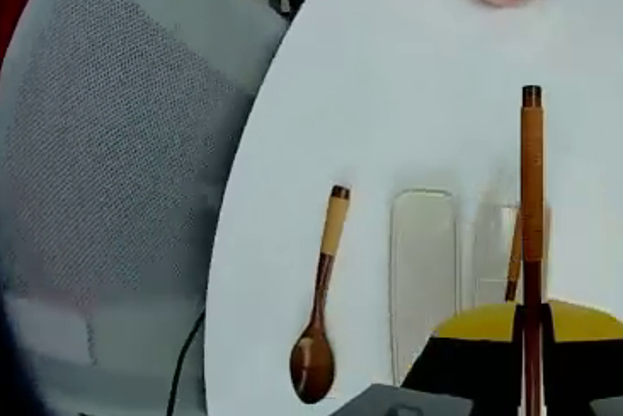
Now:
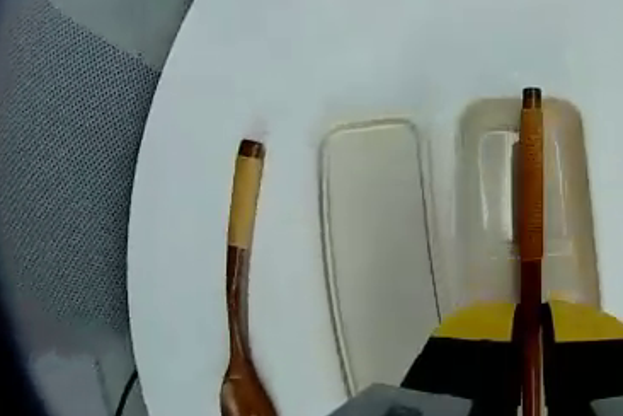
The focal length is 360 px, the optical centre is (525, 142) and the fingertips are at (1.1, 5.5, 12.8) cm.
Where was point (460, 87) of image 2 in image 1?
[484, 174]
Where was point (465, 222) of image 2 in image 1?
[480, 266]
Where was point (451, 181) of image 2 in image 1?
[474, 236]
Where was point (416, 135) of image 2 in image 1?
[453, 205]
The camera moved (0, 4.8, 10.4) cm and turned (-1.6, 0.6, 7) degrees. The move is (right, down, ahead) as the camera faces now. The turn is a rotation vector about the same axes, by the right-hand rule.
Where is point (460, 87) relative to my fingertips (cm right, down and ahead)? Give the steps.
In image 1: (484, 174)
Lens distortion: small
With the camera's turn undone = (484, 174) rotated by (1.6, -0.6, -7) degrees = (484, 169)
Disparity in y = 169 − 87 = 82 px
Pixels from centre = 169 − 142 = 27 px
Depth = (focal length × move down − pixels from centre × move ahead) / disparity = (360 × 4.8 − 27 × 10.4) / 82 = (1728 − 280.8) / 82 = 1447.2 / 82 = 17.6 cm
Right of the camera = (x − centre x) × depth / focal length = (460 − 525) × 17.6 / 360 = -3.2 cm
Down from the camera = (y − centre y) × depth / focal length = (87 − 142) × 17.6 / 360 = -2.7 cm
Offset = (right, down, depth) − fingertips = (-3.2, -2.7, 17.6) − (1.1, 5.5, 12.8) = (-4.3, -8.2, 4.8) cm
Between the fingers? no
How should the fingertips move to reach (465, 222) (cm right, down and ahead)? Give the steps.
In image 1: (480, 266)
Lens distortion: too large to triangulate
Depth ≈ 15.0 cm
Right of the camera = (x − centre x) × depth / focal length = (465 − 525) × 15.0 / 360 = -2.5 cm
Down from the camera = (y − centre y) × depth / focal length = (222 − 142) × 15.0 / 360 = 3.3 cm
Offset = (right, down, depth) − fingertips = (-2.5, 3.3, 15.0) − (1.1, 5.5, 12.8) = (-3.6, -2.2, 2.2) cm
Between the fingers? no
